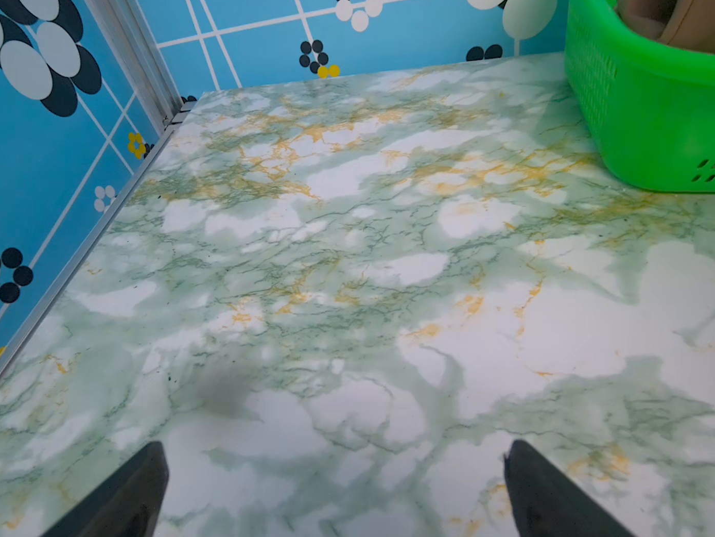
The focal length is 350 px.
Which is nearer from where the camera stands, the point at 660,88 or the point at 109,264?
the point at 660,88

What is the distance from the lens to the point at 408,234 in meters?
0.263

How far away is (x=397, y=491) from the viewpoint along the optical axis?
16.6 cm

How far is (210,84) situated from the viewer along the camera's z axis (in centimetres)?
46.8

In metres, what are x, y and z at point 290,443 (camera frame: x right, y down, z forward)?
(-0.036, 0.087, 0.182)

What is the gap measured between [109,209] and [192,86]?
0.223 m

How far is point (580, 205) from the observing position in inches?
10.40

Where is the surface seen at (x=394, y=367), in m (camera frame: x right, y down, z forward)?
(0.021, 0.053, 0.203)

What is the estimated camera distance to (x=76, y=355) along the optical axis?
0.737 feet

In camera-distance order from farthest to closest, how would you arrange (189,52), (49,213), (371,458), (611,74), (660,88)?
(189,52) > (49,213) > (611,74) > (660,88) > (371,458)

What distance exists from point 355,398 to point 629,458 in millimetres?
126

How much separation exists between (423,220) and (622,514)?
0.602ft

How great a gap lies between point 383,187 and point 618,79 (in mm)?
165

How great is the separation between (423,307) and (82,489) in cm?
21.4

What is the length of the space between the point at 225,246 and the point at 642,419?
0.900 feet

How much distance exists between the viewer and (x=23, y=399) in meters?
0.208

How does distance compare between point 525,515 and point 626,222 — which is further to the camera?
point 626,222

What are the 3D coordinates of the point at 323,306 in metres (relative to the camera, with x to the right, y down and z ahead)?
(-0.024, 0.023, 0.232)

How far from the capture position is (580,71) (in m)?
0.305

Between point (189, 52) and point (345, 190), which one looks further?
point (189, 52)

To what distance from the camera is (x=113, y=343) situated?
0.749 ft

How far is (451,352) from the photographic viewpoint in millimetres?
205

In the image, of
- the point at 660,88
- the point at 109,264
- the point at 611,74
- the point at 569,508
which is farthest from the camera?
the point at 109,264
